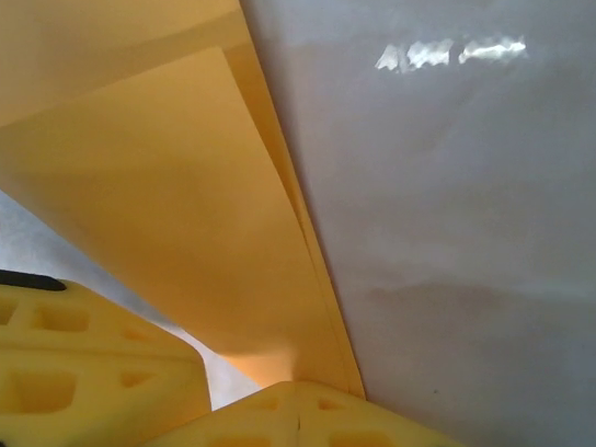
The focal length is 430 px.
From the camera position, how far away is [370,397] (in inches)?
3.16

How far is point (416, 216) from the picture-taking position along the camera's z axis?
6.2 centimetres

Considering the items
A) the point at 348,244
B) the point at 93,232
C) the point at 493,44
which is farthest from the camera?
the point at 93,232

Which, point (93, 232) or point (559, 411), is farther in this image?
point (93, 232)

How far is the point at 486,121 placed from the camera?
0.05 metres

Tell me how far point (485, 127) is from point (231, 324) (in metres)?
0.06

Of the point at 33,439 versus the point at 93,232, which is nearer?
the point at 33,439

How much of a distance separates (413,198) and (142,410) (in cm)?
5.4

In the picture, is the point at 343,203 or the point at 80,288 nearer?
the point at 343,203

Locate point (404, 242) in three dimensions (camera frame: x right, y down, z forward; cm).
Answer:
(1.6, 0.3, 6.4)

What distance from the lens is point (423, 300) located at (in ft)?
0.22

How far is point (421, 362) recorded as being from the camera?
7.1cm

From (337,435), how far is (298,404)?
1.1 cm

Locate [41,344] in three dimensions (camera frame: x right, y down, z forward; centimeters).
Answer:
(-4.5, 2.1, 7.3)

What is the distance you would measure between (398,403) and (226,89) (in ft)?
0.20

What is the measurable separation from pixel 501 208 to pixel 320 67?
0.102ft

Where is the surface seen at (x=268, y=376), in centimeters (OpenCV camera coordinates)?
(-0.6, 3.3, 9.2)

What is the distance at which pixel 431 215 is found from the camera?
6.0 cm

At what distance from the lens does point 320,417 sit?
0.07m

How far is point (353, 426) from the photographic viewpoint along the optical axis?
69mm

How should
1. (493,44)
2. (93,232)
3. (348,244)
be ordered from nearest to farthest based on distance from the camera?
(493,44) < (348,244) < (93,232)

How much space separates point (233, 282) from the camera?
0.08 m
